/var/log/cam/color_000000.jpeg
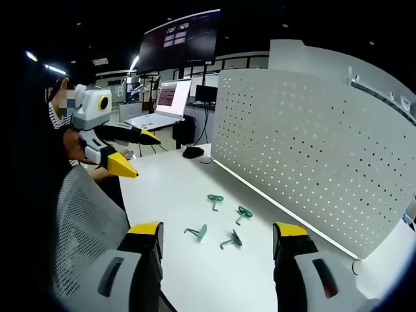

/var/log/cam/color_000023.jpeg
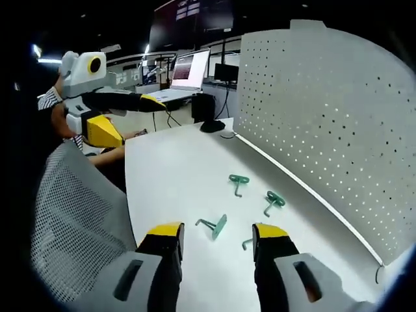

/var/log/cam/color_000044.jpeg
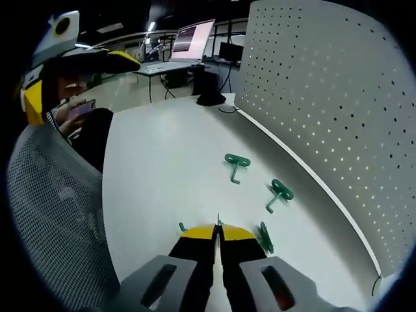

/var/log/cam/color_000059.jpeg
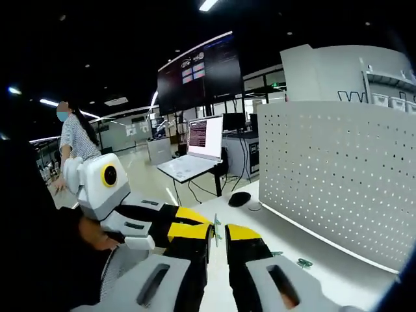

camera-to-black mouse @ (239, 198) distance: 555mm.
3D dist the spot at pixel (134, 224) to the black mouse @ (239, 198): 486mm.
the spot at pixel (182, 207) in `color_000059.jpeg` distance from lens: 159mm.
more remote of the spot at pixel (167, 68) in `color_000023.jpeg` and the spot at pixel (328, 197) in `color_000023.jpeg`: The spot at pixel (167, 68) in `color_000023.jpeg`.
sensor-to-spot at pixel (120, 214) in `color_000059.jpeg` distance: 125mm.
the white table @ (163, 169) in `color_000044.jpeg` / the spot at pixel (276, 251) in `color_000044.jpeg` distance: 210mm.
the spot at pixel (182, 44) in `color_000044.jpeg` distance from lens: 550mm.
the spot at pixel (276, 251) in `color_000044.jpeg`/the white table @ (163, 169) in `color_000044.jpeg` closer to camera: The spot at pixel (276, 251) in `color_000044.jpeg`.
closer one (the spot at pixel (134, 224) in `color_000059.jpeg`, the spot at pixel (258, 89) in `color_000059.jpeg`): The spot at pixel (134, 224) in `color_000059.jpeg`.
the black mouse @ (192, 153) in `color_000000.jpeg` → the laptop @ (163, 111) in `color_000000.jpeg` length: 449mm.
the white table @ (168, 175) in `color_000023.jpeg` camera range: 305mm.
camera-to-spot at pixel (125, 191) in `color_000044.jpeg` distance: 175mm.
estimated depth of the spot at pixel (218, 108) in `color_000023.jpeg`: 2474mm.
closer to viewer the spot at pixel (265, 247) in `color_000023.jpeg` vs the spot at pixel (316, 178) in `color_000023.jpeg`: The spot at pixel (265, 247) in `color_000023.jpeg`.
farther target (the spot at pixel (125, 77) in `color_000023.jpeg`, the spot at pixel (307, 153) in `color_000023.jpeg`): The spot at pixel (125, 77) in `color_000023.jpeg`.
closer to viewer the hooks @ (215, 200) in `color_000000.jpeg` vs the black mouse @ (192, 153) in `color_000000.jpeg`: The hooks.
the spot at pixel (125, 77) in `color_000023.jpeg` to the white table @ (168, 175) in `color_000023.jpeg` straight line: 6200mm.
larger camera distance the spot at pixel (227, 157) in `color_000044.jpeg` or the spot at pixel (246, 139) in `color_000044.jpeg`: The spot at pixel (246, 139) in `color_000044.jpeg`.
